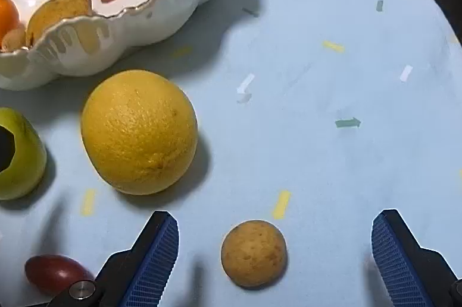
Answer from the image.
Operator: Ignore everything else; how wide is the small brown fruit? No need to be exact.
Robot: That'd be about 27 millimetres.
